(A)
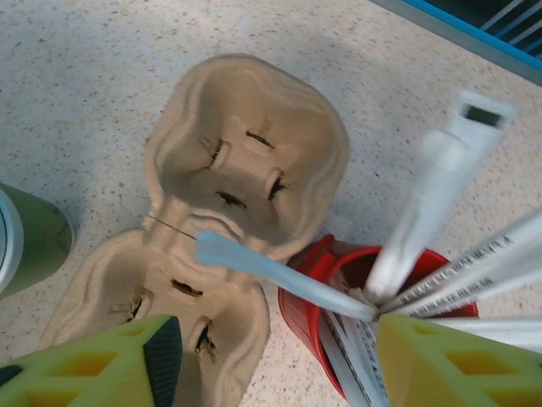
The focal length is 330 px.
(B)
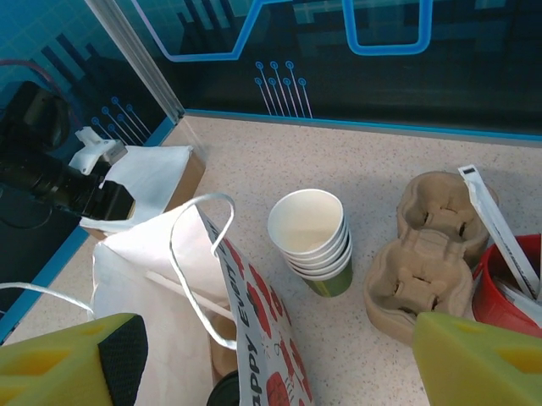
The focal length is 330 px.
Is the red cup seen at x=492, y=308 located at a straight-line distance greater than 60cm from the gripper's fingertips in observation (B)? No.
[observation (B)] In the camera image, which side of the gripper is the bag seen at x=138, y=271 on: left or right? Left.
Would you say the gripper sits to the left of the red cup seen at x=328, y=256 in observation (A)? Yes.
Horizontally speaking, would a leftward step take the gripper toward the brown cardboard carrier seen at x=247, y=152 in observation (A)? Yes.
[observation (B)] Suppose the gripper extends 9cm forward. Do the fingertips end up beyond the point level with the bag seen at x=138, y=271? No.
